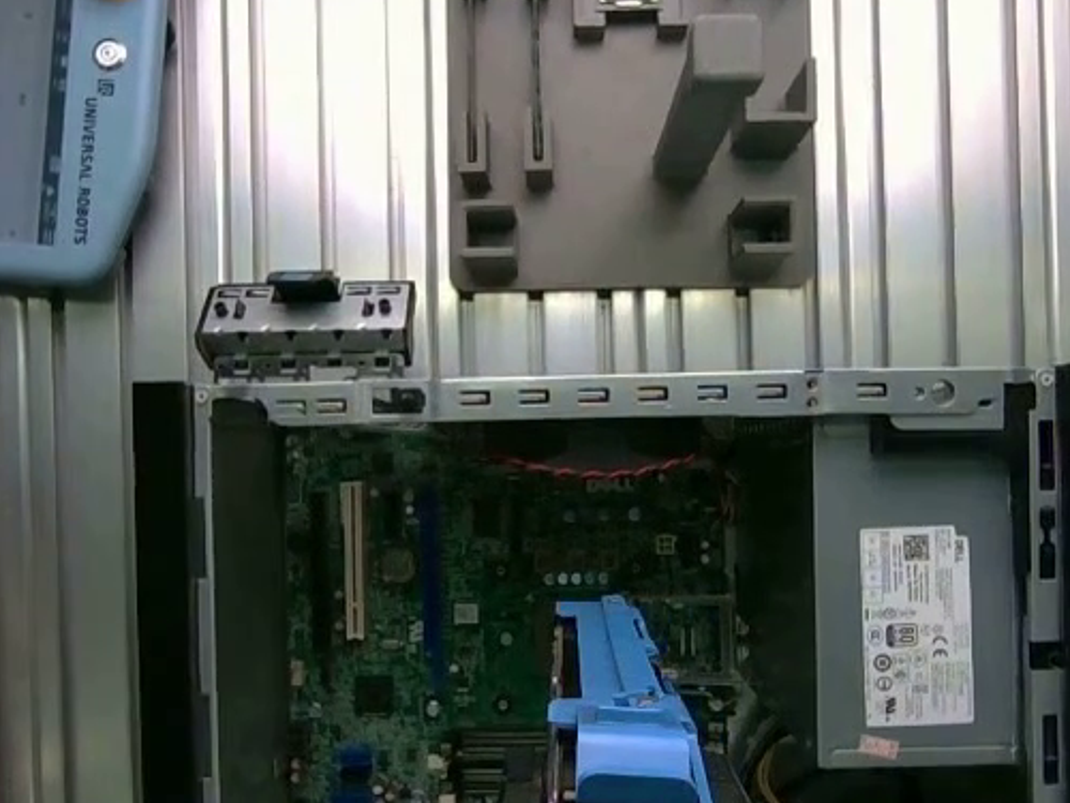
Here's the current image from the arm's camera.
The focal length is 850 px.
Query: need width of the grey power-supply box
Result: Roughly 7.8 cm.
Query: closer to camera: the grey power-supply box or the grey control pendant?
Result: It looks like the grey power-supply box is nearer.
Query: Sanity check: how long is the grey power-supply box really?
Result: It's 12.1 cm long.
